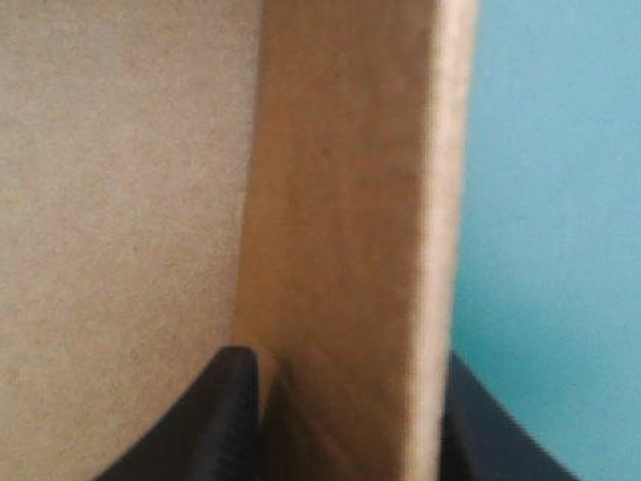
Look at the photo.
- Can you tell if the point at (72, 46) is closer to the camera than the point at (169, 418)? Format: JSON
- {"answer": false}
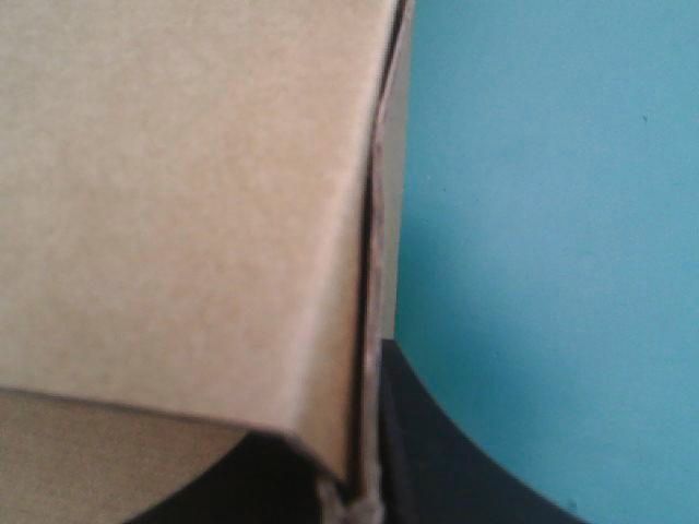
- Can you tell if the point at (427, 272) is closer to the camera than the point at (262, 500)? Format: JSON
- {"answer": false}
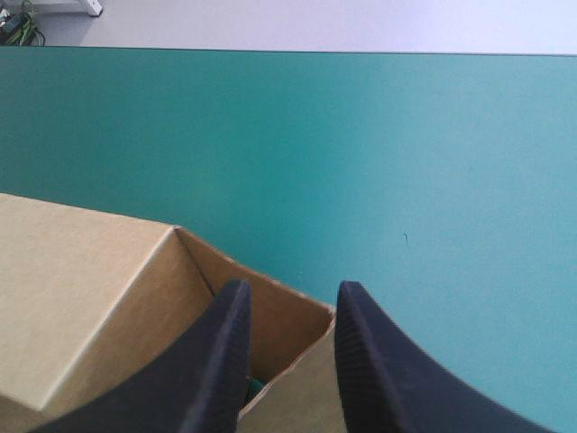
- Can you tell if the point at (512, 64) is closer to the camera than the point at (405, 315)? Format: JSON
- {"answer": false}
